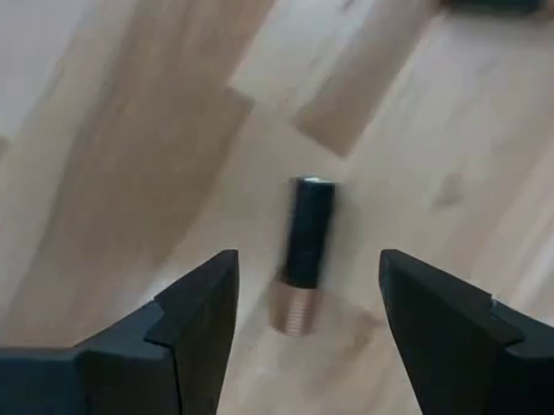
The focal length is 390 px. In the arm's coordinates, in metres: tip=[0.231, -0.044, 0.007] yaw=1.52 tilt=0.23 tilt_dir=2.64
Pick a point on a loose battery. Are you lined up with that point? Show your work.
Loose battery: at (306, 252)
Going straight down, the gripper lands at: (308, 258)
Gap right in the image ≈ -0.001 m
Gap up in the image ≈ 0.002 m
Image right, in the arm's axes = (cos(yaw), sin(yaw)) = (cos(1.52), sin(1.52)) = (0.051, 0.999)
Image up, in the arm's axes = (-sin(yaw), cos(yaw)) = (-0.999, 0.051)
Move = gap right × image right + gap up × image up = -0.001 × (0.051, 0.999) + 0.002 × (-0.999, 0.051) = (-0.002, -0.001) m
Goal = tip + move = (0.231, -0.044) + (-0.002, -0.001) = (0.229, -0.045) m
Distance to move = √((-0.002)² + (-0.001)²) = 0.002 m
Lined up (within 0.02 m)? 0.002 < 0.02, so yes
